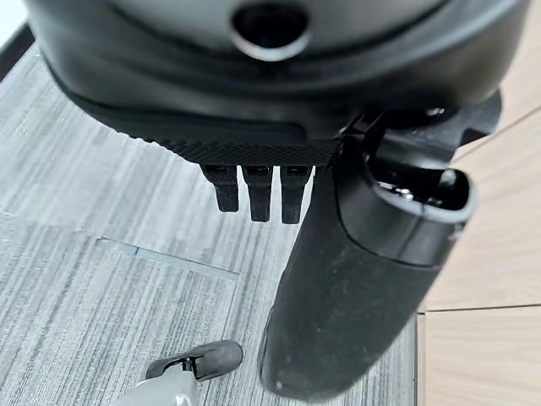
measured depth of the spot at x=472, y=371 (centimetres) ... 54.8
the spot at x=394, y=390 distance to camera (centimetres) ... 67.4
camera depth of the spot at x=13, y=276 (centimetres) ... 52.6
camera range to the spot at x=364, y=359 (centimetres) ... 7.7
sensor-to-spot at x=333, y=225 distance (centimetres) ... 6.5
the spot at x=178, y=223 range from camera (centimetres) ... 64.5
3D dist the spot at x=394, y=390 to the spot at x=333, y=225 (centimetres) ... 81.3
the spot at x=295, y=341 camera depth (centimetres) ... 8.0
